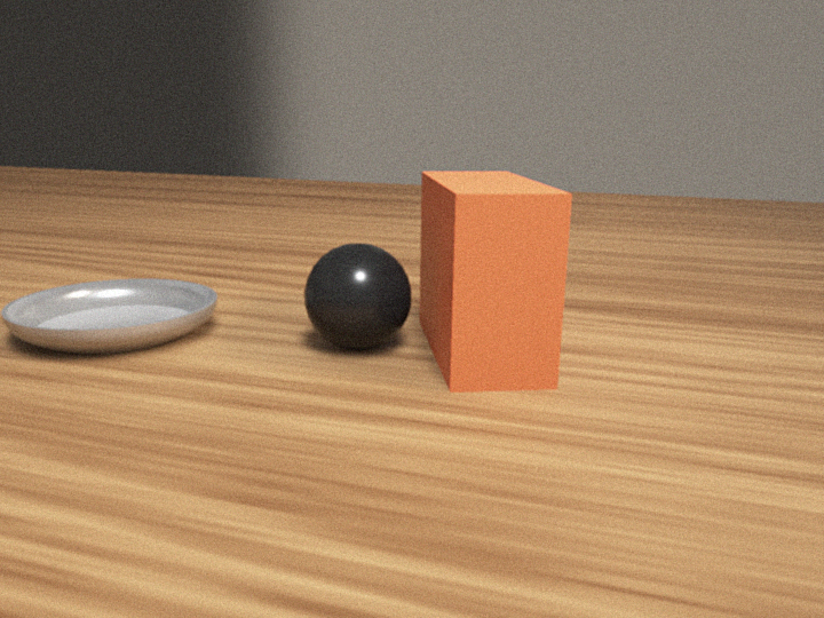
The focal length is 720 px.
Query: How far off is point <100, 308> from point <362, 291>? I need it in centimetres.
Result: 13.2
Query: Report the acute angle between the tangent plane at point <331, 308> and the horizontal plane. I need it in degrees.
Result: 89
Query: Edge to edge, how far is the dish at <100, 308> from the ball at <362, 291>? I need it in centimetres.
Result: 3.9
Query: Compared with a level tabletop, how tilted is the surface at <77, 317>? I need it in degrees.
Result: 1
